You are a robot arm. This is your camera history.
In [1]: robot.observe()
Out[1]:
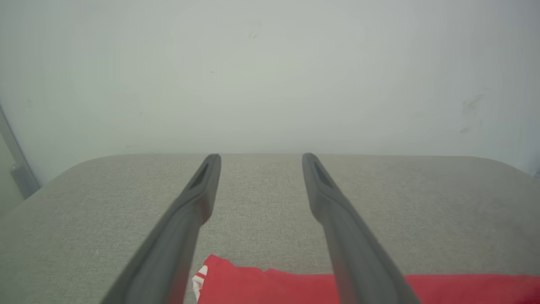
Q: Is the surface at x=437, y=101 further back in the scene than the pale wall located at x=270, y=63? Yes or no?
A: Yes
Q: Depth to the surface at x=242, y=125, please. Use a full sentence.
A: From where the picture was taken, the surface at x=242, y=125 is about 620 mm away.
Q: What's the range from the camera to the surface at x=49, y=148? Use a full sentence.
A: The surface at x=49, y=148 sits 618 mm from the camera.
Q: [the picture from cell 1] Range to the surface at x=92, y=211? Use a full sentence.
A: The depth of the surface at x=92, y=211 is 299 mm.
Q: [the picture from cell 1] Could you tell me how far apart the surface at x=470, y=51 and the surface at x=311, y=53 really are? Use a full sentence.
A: From the surface at x=470, y=51 to the surface at x=311, y=53 it is 481 mm.
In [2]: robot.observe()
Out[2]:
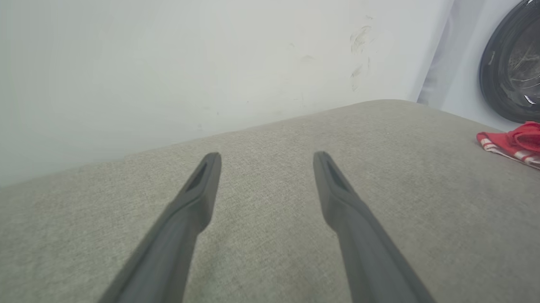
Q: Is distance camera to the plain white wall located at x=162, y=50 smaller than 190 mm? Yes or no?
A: No
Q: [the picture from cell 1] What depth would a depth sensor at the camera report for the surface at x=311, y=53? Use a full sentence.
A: Along the camera's viewing axis, the surface at x=311, y=53 is 550 mm out.
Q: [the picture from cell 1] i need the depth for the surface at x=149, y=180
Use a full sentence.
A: The picture puts the surface at x=149, y=180 at a depth of 373 mm.
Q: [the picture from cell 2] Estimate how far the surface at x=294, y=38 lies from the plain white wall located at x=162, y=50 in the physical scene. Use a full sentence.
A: As the crow flies, the plain white wall located at x=162, y=50 to the surface at x=294, y=38 is 273 mm.
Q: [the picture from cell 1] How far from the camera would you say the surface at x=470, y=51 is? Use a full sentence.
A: Judging by eye, the surface at x=470, y=51 is 579 mm from the camera.
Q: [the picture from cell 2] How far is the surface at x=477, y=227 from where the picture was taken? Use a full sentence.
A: Along the camera's viewing axis, the surface at x=477, y=227 is 180 mm out.
